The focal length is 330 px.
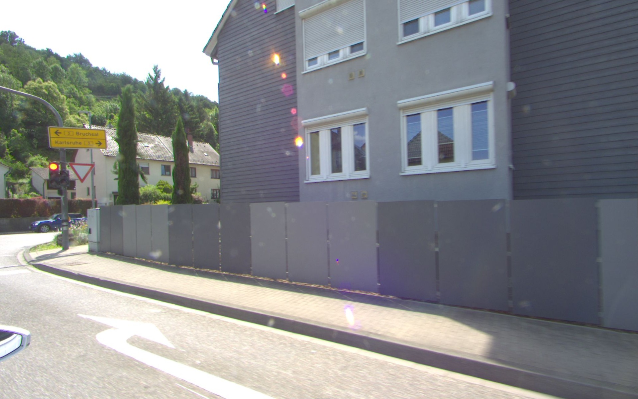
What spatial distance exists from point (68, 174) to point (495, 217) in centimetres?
5852

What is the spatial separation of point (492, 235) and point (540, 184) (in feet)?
10.4

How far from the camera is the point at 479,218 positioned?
4371 mm

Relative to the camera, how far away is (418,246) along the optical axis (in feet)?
15.7

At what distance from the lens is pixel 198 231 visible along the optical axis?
740cm

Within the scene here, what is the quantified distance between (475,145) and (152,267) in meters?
7.44

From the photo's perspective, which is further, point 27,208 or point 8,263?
point 27,208

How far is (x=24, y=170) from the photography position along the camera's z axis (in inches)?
1924

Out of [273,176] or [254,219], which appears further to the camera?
[273,176]

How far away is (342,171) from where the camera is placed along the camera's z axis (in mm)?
7593

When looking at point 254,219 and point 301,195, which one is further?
point 301,195

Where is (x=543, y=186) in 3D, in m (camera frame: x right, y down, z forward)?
(4.45, -0.36, 6.50)

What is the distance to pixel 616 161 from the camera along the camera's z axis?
19.3 ft

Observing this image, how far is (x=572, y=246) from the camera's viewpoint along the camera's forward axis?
386 cm

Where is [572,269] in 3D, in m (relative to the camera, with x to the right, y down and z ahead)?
(2.98, 0.73, 3.85)

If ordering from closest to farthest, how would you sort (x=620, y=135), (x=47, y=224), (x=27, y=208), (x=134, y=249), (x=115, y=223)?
(x=620, y=135) → (x=134, y=249) → (x=115, y=223) → (x=47, y=224) → (x=27, y=208)

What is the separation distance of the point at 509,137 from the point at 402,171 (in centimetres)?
200

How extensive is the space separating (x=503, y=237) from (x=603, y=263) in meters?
1.03

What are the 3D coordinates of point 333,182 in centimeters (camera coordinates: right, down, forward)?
(32, -53, 776)

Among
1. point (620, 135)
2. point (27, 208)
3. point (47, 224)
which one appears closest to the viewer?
point (620, 135)

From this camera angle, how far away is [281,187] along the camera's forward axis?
10213 mm

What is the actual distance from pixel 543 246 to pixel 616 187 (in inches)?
130

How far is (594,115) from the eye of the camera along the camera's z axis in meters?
6.04
